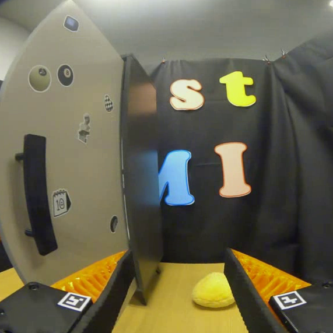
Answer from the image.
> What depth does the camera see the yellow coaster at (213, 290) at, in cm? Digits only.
43.6
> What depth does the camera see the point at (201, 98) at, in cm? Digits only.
92.5
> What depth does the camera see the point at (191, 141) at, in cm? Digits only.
89.8
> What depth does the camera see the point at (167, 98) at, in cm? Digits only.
95.2
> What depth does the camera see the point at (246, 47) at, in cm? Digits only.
96.9
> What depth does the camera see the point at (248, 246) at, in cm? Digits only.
81.1
